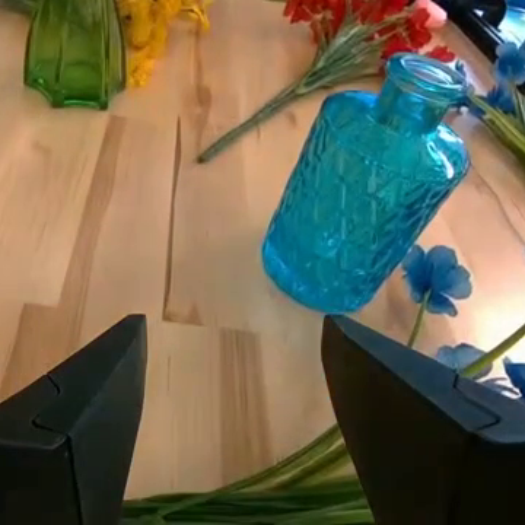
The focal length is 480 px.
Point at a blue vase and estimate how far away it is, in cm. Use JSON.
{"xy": [384, 162], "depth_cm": 17.3}
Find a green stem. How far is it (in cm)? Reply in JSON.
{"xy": [419, 318], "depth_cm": 22.6}
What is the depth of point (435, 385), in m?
0.071
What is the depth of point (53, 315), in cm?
18.8
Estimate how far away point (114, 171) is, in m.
0.250
